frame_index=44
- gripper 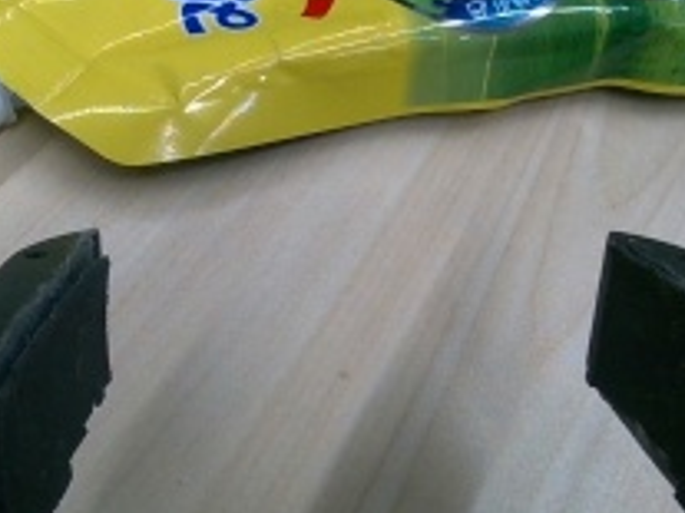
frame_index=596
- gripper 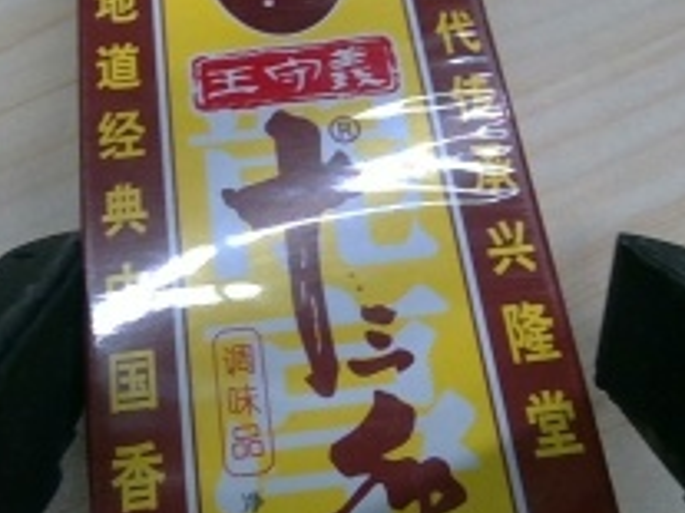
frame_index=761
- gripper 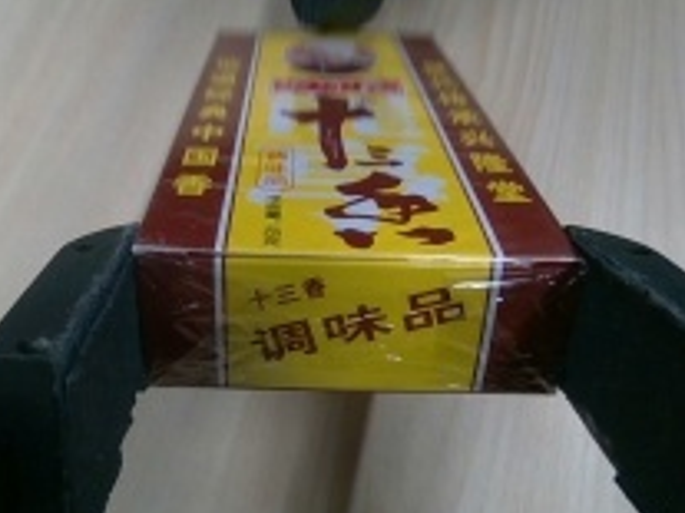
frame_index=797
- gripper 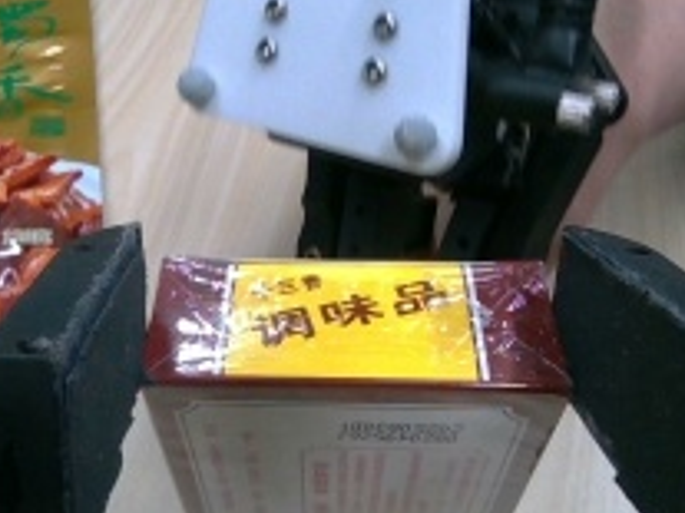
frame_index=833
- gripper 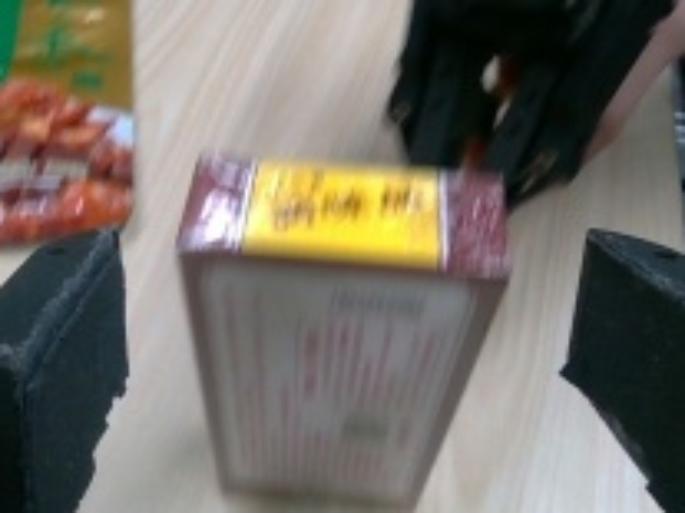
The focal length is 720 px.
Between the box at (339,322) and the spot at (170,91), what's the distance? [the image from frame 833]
approx. 21.9 cm

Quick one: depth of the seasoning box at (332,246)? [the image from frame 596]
approx. 8.9 cm

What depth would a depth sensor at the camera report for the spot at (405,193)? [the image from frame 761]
approx. 10.0 cm

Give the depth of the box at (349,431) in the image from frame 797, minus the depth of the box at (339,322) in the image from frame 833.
-6.2 cm

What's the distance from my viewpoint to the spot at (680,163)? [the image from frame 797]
approx. 30.2 cm

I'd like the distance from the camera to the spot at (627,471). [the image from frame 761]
approx. 8.4 cm

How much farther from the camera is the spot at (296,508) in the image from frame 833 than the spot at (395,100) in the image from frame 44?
7.0 cm

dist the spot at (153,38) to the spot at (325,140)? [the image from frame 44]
approx. 4.0 cm

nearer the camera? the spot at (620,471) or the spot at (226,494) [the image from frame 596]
the spot at (226,494)

